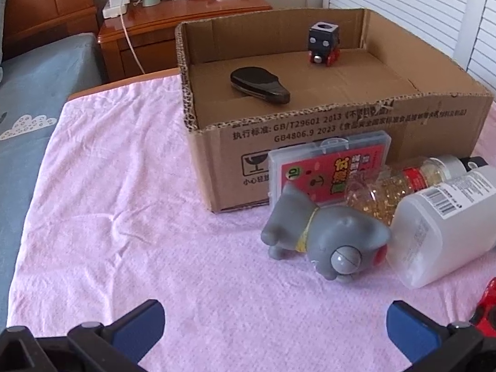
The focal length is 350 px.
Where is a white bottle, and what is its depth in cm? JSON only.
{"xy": [442, 226], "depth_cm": 17.1}
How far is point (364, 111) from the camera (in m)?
0.22
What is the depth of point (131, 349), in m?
0.11
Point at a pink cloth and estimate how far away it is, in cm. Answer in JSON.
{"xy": [118, 224], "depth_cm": 24.6}
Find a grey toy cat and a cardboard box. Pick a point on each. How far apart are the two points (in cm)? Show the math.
Grey toy cat: pixel (342, 241), depth: about 18.5 cm
Cardboard box: pixel (391, 82), depth: about 35.2 cm
Offset across the image: about 19.3 cm
Depth offset = 35.2 - 18.5 = 16.7 cm
Distance = sqrt(offset across the image^2 + depth offset^2) = sqrt(19.3^2 + 16.7^2) = 25.5 cm
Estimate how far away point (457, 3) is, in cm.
58.4
